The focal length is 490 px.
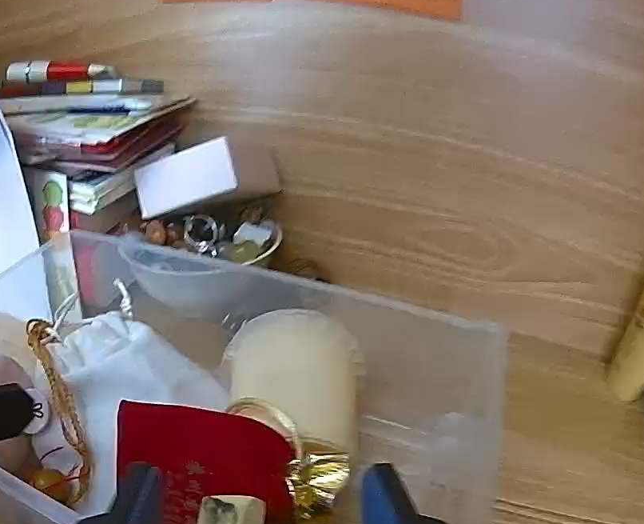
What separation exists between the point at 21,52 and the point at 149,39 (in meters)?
0.140

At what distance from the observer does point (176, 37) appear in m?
0.328

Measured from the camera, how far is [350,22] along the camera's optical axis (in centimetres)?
29.7

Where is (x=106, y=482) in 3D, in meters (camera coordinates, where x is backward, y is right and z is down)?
(-0.176, -0.089, 0.090)

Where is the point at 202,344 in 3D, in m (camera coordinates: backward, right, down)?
(-0.291, -0.072, 0.049)

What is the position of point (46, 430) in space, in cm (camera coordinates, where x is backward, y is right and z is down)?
(-18.5, -12.2, 7.2)

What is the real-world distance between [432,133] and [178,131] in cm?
18.0

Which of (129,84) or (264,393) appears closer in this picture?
(264,393)

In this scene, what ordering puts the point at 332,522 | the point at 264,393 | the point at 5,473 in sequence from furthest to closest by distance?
the point at 264,393 > the point at 332,522 > the point at 5,473

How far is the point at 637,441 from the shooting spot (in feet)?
0.867

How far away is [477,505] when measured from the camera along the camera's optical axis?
133 millimetres

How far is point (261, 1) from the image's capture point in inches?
11.95

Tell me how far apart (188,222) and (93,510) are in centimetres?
18.7

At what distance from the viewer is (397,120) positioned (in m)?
0.319

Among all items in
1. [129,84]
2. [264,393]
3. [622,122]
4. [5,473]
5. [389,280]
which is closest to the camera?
[5,473]

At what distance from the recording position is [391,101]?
314mm

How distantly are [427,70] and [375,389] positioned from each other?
20.0 centimetres

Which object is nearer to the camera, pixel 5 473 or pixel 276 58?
pixel 5 473

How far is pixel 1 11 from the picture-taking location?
0.342 m

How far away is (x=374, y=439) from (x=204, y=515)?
121 mm

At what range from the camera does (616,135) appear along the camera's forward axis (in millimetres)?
276

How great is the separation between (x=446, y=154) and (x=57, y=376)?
26.6 cm

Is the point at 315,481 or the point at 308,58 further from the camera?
the point at 308,58
